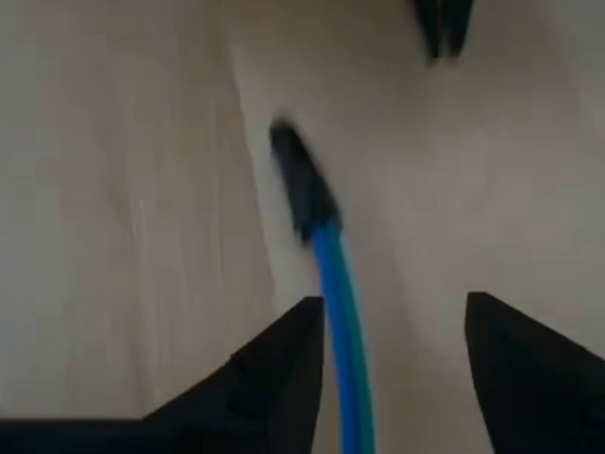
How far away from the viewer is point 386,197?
16.8cm

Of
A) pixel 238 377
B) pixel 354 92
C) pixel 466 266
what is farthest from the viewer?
pixel 354 92

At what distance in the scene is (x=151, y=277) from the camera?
0.163m

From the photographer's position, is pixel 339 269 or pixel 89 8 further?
pixel 89 8

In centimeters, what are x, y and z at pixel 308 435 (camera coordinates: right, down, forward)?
(0.1, 3.6, 8.3)

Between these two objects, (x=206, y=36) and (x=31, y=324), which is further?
(x=206, y=36)

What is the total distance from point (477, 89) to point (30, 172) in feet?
0.542

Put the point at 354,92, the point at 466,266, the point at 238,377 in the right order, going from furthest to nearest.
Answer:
the point at 354,92
the point at 466,266
the point at 238,377

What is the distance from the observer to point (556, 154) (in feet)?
0.559

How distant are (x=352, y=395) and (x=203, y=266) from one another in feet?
0.211

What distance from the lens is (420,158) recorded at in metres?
0.172

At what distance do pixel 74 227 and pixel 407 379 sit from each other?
0.399 feet

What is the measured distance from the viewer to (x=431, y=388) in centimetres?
14.8

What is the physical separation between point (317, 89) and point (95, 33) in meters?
0.088

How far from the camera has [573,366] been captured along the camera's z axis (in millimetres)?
66

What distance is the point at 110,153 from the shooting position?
176mm

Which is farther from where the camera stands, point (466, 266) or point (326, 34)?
point (326, 34)

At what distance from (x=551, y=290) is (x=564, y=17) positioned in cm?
11.6

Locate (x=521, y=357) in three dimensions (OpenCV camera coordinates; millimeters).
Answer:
(35, 21, 73)

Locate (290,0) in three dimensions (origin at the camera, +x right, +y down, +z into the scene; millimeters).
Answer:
(-4, -91, 193)

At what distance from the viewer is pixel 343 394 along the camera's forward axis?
0.148m

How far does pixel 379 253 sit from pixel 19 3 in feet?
0.555

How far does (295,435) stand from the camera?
2.83 inches
